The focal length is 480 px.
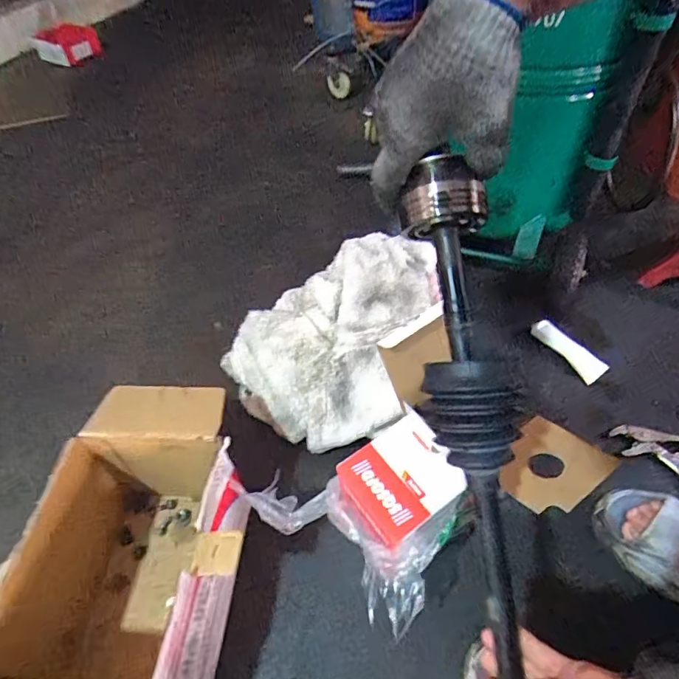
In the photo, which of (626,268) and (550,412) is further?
(626,268)

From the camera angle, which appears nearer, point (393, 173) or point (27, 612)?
point (393, 173)

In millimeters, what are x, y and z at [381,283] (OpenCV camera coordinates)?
(69, -93, 794)

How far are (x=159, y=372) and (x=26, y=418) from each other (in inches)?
10.39

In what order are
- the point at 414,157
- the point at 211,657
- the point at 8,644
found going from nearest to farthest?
the point at 414,157 < the point at 8,644 < the point at 211,657

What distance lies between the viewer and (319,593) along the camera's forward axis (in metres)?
0.68

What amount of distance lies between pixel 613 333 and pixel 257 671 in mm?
842

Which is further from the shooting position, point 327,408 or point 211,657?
point 327,408

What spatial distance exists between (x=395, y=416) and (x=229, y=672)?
0.41 metres

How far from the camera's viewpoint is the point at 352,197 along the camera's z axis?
1296mm

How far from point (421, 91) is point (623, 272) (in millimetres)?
885

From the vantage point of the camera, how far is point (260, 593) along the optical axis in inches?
26.82

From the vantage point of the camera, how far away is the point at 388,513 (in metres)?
0.54

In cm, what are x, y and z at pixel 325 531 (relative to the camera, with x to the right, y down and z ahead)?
(-2.1, 28.6, 72.0)

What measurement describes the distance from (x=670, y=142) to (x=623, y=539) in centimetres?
68.4

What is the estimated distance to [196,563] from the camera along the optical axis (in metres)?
0.55

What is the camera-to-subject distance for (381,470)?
1.865 ft

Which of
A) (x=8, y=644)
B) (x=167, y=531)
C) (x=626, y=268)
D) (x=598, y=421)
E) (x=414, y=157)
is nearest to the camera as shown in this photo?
(x=414, y=157)

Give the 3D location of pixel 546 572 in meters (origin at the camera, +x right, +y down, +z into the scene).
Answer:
(0.293, 0.329, 0.682)

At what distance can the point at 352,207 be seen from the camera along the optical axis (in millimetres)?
1319

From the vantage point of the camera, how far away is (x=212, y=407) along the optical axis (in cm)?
66.7

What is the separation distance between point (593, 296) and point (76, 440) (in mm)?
1001

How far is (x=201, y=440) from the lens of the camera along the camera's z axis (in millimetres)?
626
